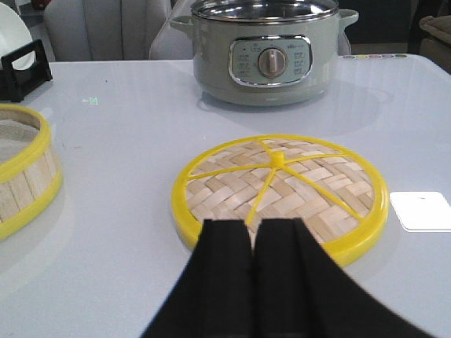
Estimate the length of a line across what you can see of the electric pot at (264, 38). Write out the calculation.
True size: about 25.8 cm
Edges: (194, 4), (331, 79)
Size in pixels = sqrt((331 - 194)^2 + (79 - 4)^2) = 156 px
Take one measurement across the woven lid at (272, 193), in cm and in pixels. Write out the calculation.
True size: about 21.2 cm
Edges: (175, 182), (387, 208)
Size in pixels = sqrt((387 - 175)^2 + (208 - 182)^2) = 214 px
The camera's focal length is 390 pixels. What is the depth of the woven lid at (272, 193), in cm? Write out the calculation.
Depth = focal length * true size / size in pixels = 390 * 21.2 / 214 = 38.6 cm
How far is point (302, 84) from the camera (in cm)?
58.0
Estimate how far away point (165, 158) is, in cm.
49.5
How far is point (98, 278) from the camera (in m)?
0.325
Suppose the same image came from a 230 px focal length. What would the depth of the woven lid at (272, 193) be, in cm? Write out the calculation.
Depth = focal length * true size / size in pixels = 230 * 21.2 / 214 = 22.8 cm
